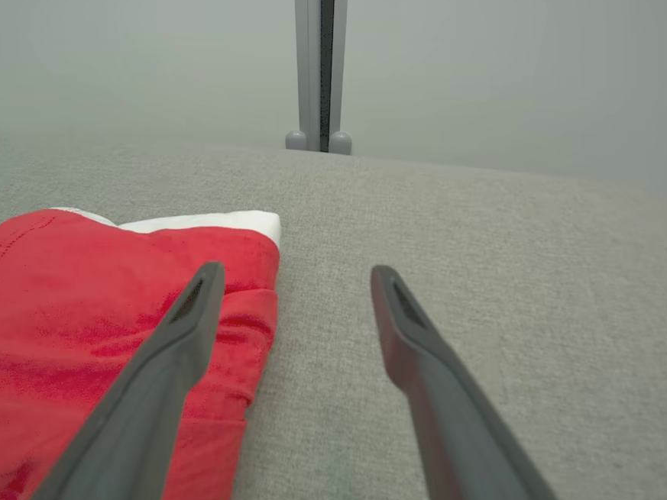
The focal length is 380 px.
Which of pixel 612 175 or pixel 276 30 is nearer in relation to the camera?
pixel 276 30

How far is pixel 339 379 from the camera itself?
18.2 cm

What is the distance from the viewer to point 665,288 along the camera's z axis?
240 mm

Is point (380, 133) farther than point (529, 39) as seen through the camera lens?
Yes

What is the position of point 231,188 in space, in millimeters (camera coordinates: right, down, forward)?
(-85, -52, 304)

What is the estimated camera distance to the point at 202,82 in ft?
2.002

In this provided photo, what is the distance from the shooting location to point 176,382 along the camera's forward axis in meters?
0.072

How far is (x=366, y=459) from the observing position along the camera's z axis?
157 mm

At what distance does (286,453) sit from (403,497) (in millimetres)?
50

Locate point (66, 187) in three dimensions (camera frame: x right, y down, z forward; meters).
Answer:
(-0.228, -0.054, 0.299)

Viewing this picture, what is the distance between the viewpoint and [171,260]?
0.184 m

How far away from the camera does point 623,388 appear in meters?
0.187

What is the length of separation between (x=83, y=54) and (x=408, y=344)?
77.1cm

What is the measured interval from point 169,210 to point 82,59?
0.545 meters

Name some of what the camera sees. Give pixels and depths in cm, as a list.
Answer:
- grey table [540, 289]: 23.2 cm

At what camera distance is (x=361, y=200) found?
30.1 cm

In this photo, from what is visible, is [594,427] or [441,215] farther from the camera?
[441,215]

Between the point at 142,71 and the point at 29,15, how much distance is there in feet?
0.679
